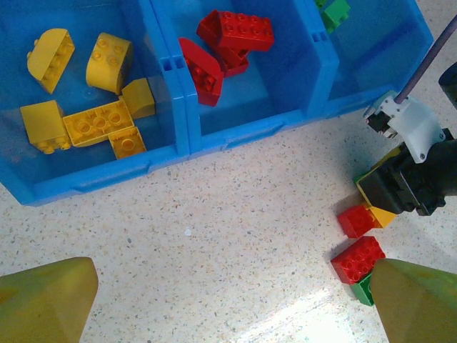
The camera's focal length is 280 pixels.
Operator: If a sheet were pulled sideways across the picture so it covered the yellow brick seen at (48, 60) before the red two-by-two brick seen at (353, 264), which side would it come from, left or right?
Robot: left
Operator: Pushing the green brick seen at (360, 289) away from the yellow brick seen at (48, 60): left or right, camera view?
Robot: right
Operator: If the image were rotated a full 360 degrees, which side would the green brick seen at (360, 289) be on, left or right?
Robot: right
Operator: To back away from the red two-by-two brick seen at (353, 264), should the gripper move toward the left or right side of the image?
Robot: left
